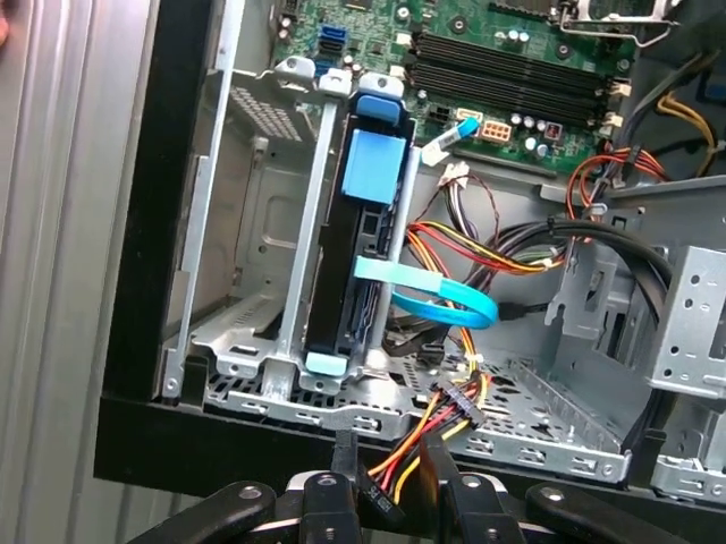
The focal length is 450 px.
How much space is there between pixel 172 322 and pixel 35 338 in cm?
25.2

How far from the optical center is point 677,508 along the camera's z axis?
180 mm

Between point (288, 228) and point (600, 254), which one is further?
point (288, 228)

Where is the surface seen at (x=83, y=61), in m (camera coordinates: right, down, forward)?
(-0.204, -0.158, 0.323)

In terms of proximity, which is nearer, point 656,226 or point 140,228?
point 140,228

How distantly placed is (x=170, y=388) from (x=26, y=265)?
24.9 centimetres

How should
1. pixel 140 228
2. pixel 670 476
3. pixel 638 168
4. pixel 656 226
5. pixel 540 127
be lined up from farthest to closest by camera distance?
pixel 540 127
pixel 638 168
pixel 656 226
pixel 670 476
pixel 140 228

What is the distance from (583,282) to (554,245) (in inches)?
1.21

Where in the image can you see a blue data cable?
(456, 316)

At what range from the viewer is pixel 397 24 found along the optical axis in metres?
0.31

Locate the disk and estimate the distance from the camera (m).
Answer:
(373, 183), 0.180 m

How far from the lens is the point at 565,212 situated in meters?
0.32

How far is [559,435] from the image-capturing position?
0.23 m

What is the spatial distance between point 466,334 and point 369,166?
0.13 m

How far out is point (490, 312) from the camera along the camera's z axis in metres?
0.19

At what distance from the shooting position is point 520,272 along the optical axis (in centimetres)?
27.4

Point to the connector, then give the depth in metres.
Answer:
[380,493], 0.163 metres

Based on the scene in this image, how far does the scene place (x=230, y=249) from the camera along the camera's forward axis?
30.9 cm

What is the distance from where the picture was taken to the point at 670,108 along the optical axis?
28.1 cm

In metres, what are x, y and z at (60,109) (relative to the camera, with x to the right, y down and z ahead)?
(-0.223, -0.124, 0.327)
